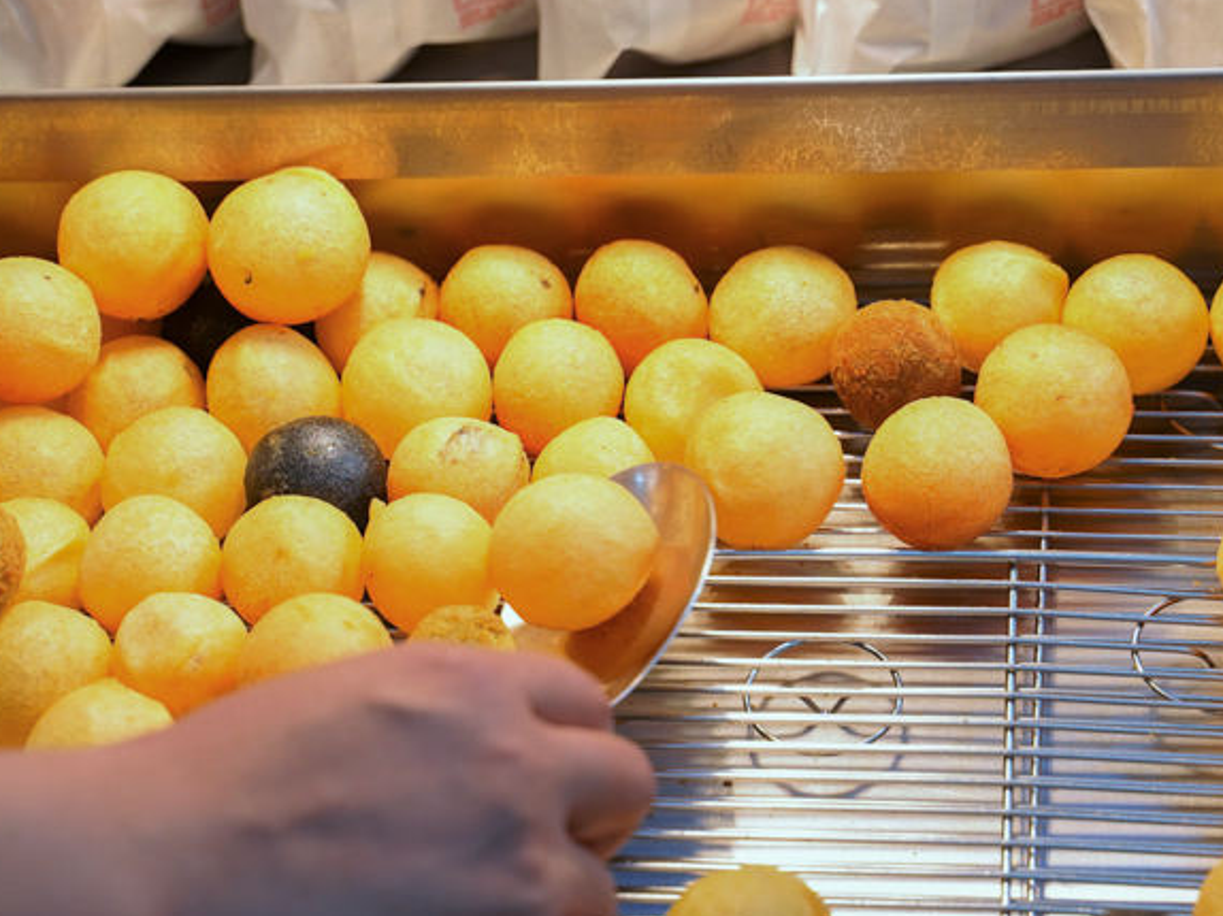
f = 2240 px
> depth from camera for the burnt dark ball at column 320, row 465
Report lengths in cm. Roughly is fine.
65 centimeters
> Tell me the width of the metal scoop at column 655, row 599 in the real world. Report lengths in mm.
61 millimeters
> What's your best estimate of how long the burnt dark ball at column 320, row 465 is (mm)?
41 millimeters
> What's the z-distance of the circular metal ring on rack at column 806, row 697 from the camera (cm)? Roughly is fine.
63 centimeters
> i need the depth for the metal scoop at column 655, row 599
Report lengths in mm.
611 millimeters
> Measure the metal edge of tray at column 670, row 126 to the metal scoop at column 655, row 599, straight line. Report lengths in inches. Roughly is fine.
6 inches
